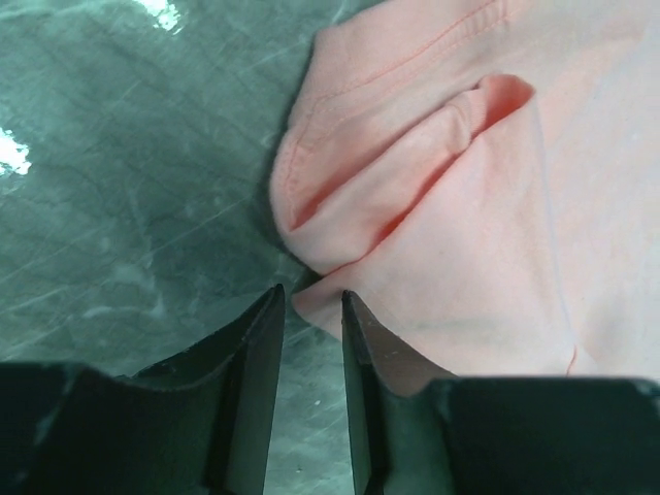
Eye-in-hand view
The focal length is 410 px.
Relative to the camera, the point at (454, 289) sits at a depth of 17.9 centimetres.
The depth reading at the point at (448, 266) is 17.2 centimetres.
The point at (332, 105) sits 12.9 centimetres from the camera.
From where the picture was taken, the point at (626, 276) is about 30.1 centimetres away.
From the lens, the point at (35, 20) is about 9.6 centimetres away.
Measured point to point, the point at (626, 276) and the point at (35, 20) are 36.7 centimetres apart.
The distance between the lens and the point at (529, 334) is 22.6 centimetres.
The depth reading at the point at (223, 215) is 13.7 centimetres.
